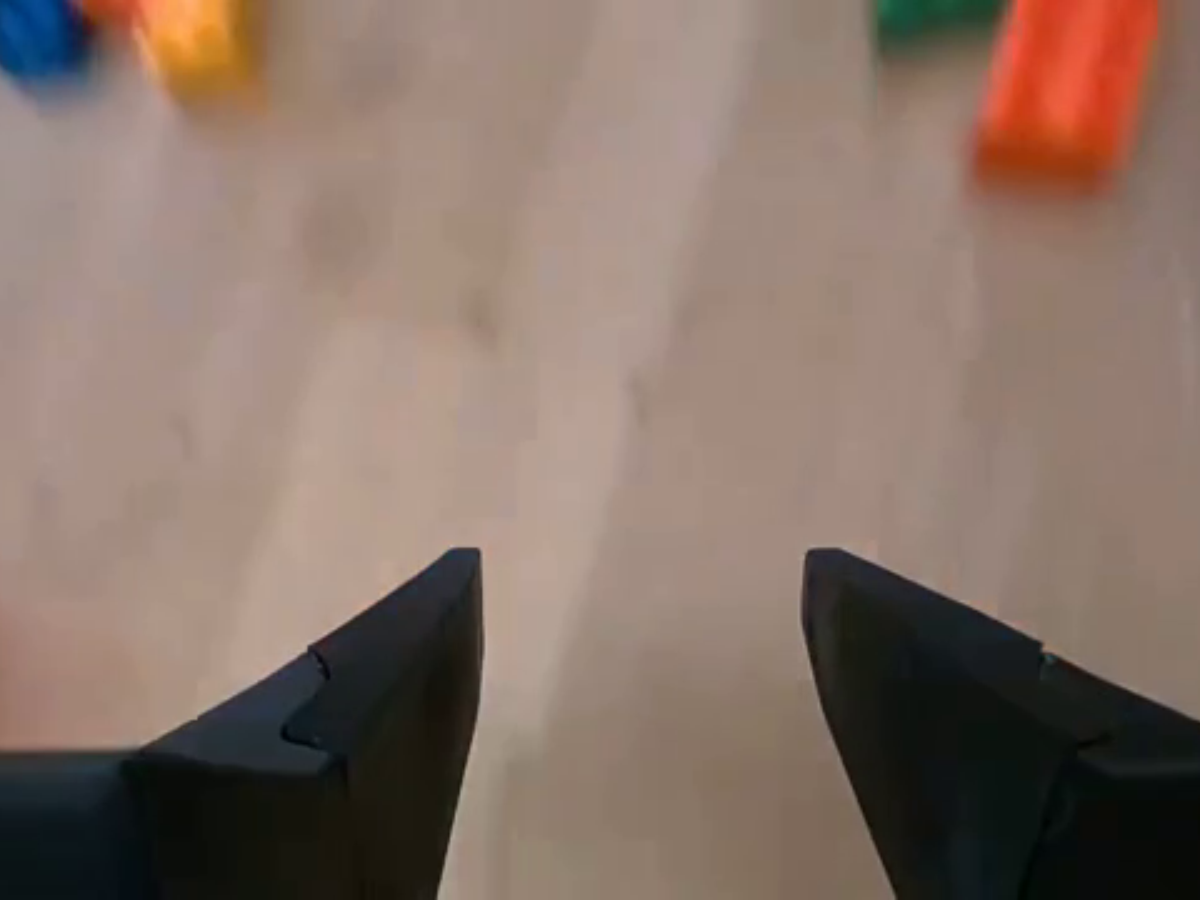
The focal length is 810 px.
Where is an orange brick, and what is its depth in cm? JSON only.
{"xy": [1061, 116], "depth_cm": 18.8}
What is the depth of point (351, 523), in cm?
22.2
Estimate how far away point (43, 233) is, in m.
0.277
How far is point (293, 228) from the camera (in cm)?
25.4
